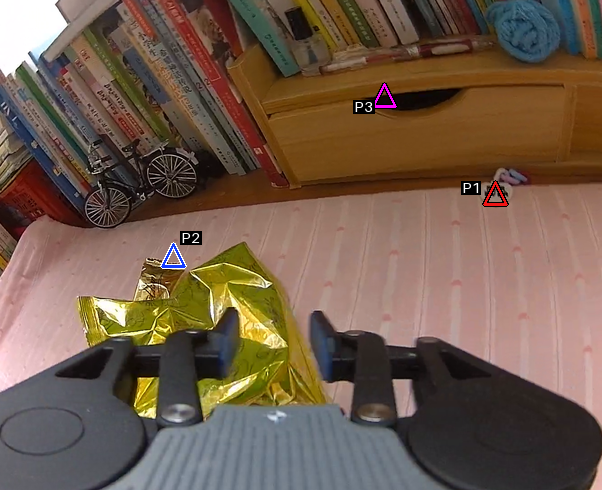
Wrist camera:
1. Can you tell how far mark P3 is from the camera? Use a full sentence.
The picture puts mark P3 at a depth of 22.5cm.
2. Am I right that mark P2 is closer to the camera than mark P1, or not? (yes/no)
No
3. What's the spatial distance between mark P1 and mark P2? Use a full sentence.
The Euclidean distance from mark P1 to mark P2 measures 28.9cm.
